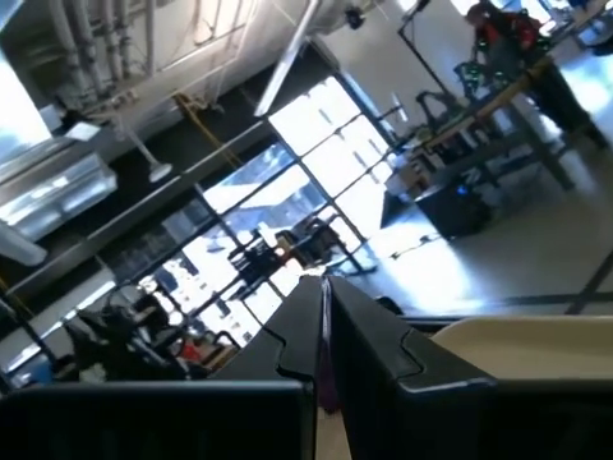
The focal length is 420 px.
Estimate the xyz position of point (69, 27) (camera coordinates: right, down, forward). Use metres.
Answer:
(-1.397, -1.192, 2.365)

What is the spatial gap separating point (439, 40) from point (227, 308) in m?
3.21

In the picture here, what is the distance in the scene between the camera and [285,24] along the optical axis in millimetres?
4132

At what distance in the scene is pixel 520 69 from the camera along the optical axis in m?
3.33

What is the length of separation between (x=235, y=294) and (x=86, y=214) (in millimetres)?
1610

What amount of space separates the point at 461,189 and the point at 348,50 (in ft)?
6.46

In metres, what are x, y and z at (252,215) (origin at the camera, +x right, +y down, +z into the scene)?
(-0.564, -0.152, 4.256)

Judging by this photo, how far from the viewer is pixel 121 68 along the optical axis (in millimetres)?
3047

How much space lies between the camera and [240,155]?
14.308 feet

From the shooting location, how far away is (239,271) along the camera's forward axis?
4.03 meters

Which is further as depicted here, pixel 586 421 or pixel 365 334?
pixel 365 334

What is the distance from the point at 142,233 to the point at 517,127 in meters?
3.37

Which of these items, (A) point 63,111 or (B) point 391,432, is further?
(A) point 63,111

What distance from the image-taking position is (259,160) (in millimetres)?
4388

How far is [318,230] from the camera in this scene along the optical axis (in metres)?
4.37

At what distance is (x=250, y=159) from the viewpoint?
4.37 metres

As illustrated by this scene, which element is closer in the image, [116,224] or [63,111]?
[63,111]

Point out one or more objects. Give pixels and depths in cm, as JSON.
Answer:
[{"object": "tray", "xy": [575, 352], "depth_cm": 41.4}]
